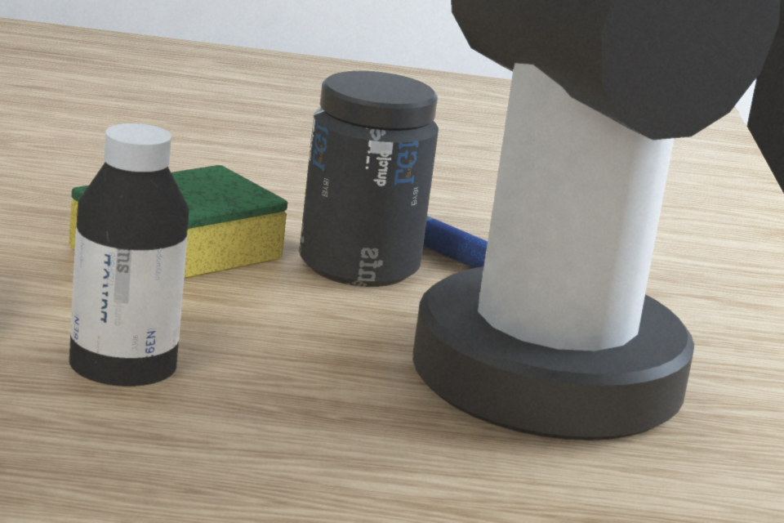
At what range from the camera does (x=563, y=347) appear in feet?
2.77

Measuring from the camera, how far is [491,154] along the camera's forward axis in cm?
122.4

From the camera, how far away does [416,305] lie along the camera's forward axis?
0.96 meters

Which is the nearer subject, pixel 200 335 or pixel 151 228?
pixel 151 228

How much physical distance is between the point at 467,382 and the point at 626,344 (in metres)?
0.08

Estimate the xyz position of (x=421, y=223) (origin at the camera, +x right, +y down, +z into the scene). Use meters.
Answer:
(0.016, -0.021, 0.978)

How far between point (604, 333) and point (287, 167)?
1.174 ft

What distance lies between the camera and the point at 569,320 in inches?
33.01

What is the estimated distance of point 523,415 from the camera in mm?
828

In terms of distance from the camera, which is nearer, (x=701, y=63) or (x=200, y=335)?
(x=701, y=63)

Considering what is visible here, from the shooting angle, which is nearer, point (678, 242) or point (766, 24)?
point (766, 24)

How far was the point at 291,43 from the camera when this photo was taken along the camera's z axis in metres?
1.40

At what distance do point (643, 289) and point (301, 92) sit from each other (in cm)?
50.4

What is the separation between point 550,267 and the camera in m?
0.83

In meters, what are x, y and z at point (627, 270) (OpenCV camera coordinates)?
(0.112, 0.004, 0.838)

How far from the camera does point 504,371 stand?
2.703 ft

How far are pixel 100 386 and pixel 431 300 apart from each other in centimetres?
16.9

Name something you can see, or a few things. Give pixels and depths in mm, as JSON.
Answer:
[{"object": "jar", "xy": [369, 178], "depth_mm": 947}]
